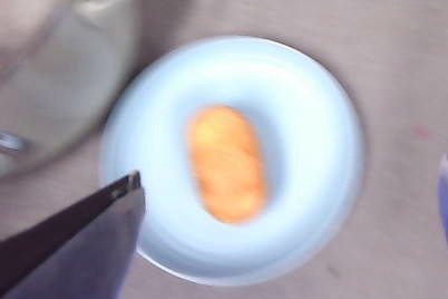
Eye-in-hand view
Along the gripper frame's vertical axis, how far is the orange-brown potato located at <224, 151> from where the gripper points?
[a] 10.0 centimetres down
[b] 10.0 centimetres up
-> a
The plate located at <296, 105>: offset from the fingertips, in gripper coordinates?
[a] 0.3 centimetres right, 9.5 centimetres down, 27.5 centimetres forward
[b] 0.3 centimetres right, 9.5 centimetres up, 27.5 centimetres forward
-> a
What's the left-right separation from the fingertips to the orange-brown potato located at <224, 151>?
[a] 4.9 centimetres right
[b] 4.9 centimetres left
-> b
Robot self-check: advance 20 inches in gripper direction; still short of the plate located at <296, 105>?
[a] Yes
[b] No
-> b
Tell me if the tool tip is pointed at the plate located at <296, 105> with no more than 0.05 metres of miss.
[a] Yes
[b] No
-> b
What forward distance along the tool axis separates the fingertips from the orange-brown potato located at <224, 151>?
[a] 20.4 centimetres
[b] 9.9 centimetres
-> a
